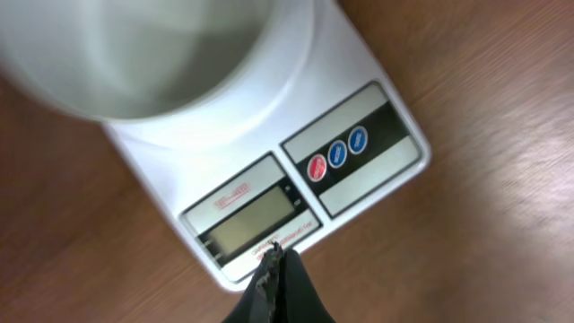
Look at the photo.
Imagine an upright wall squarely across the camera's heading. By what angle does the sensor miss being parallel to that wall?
approximately 88 deg

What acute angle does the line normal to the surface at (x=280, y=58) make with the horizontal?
approximately 71 deg

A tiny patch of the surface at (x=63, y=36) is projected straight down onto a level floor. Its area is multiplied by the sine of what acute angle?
approximately 12 deg

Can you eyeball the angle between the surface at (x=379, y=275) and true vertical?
approximately 90 deg

